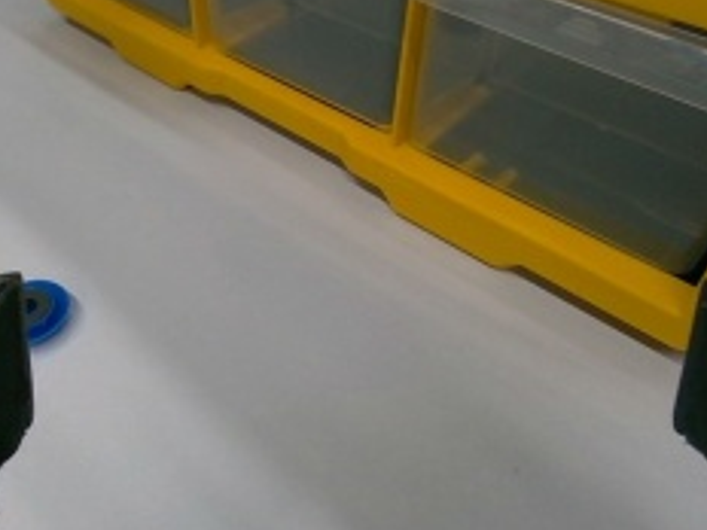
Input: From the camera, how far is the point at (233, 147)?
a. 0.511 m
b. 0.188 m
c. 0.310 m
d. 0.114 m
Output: c
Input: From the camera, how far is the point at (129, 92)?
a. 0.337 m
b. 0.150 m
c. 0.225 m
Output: a
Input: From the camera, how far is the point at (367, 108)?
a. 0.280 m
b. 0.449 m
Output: a
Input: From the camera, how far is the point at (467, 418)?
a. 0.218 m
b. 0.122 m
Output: a
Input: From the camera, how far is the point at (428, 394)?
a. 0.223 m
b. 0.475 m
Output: a
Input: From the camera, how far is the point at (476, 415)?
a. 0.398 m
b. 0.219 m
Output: b
